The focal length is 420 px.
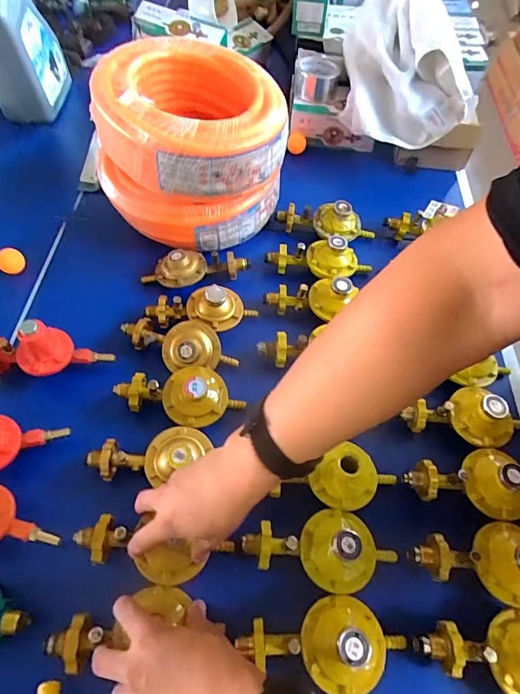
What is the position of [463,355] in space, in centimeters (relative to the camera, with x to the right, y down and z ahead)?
(13.1, 0.6, 27.0)

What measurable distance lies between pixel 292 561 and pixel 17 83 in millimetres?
1025

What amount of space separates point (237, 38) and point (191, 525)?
40.52 inches

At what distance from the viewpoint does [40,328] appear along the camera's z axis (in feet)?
1.794

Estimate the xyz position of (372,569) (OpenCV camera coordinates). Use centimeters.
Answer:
(12.1, 23.9, 45.3)

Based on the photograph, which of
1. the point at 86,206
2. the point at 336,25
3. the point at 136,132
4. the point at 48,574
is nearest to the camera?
the point at 48,574

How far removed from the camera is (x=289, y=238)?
755mm

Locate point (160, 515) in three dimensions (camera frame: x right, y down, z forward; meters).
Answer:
(-0.094, 0.158, 0.396)

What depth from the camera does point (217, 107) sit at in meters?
0.705

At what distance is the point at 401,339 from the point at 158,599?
1.207 ft

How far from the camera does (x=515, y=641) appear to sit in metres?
0.410

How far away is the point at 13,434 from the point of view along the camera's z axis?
0.516 m

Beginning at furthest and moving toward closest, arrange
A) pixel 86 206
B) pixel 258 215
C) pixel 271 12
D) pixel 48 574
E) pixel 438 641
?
1. pixel 271 12
2. pixel 86 206
3. pixel 258 215
4. pixel 48 574
5. pixel 438 641

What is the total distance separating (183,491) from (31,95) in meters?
0.921

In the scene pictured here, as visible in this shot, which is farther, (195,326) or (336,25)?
(336,25)

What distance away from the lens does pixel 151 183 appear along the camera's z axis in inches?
24.27

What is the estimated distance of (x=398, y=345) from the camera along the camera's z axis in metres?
0.272

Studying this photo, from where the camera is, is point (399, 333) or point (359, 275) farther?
point (359, 275)

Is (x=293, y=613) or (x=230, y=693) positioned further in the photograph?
(x=293, y=613)

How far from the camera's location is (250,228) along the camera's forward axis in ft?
2.332

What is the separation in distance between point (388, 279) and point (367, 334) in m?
0.039

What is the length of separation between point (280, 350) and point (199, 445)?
0.167 m

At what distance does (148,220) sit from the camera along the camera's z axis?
667 mm
